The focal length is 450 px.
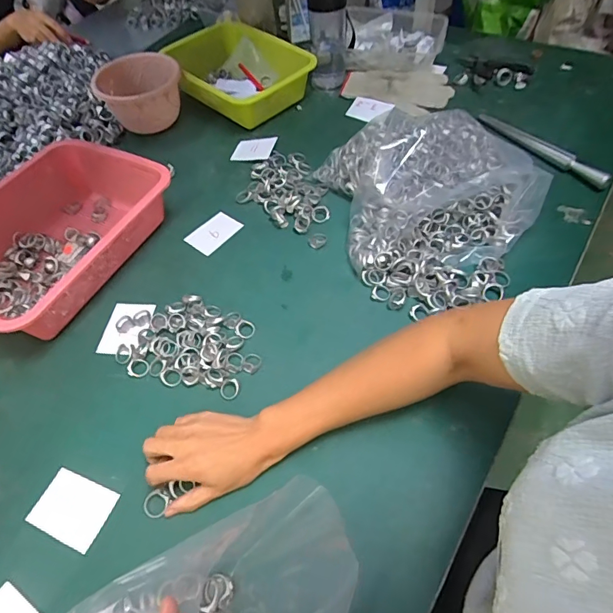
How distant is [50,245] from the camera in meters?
0.661

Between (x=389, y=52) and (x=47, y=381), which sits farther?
(x=389, y=52)

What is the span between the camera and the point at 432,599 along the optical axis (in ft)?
1.306

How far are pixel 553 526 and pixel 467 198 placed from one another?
1.585 feet

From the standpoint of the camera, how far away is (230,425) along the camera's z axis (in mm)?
449

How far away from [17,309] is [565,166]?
31.60 inches

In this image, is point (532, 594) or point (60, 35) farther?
point (60, 35)

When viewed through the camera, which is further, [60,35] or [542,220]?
[60,35]

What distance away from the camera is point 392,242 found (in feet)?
1.982

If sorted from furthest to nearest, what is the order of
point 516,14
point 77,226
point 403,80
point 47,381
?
point 516,14, point 403,80, point 77,226, point 47,381

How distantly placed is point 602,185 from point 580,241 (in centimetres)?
11.1

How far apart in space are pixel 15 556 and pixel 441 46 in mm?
1105

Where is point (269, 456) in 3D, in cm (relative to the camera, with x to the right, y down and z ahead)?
(-3.6, 14.5, 43.7)

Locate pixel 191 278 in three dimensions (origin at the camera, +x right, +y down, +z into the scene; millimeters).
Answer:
(-157, -38, 615)

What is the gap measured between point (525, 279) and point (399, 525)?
342mm

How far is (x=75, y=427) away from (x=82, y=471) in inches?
2.12

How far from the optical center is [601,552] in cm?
22.6

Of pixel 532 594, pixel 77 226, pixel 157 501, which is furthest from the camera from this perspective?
pixel 77 226

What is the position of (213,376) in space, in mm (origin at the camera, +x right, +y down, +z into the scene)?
(-107, 80, 518)

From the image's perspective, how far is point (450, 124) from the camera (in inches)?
28.02

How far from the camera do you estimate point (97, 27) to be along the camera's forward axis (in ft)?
4.078

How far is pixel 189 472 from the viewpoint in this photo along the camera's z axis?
423mm

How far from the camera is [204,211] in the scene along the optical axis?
0.714 m
